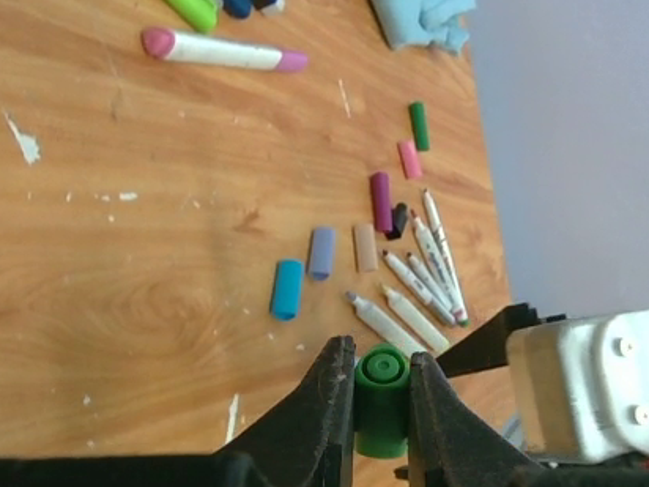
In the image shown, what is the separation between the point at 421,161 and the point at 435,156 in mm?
45

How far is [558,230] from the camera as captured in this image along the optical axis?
30.35 inches

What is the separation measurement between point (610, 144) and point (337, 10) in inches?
17.84

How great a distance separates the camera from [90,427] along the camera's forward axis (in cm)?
21.1

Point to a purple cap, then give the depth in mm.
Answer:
(378, 199), 436 mm

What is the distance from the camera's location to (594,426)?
162mm

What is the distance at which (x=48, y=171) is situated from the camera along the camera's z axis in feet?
0.718

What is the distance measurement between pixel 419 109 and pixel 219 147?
0.917 feet

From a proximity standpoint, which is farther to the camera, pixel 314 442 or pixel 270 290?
pixel 270 290

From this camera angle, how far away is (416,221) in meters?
0.493

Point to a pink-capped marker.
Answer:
[224, 49]

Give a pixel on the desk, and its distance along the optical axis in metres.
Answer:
(60,295), 0.213 metres

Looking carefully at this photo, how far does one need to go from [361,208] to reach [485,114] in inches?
18.19

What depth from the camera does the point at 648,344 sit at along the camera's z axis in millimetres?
174

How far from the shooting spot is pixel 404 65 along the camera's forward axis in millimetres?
549

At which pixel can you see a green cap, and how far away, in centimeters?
(378,394), 12.5 centimeters

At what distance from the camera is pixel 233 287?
0.290 metres

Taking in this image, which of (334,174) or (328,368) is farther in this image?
(334,174)

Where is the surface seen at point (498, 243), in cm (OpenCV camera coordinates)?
(21.2, 0.0, 73.7)

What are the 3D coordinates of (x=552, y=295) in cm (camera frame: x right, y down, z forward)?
(29.6, 6.7, 77.5)
